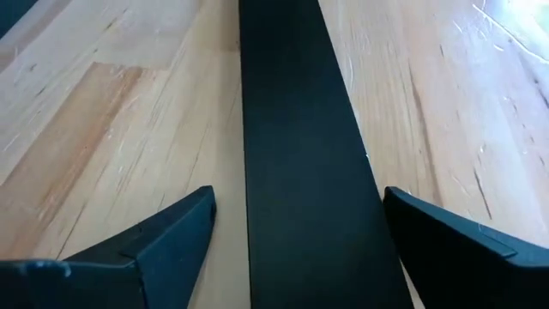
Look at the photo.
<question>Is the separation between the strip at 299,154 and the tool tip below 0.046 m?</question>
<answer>Yes.</answer>
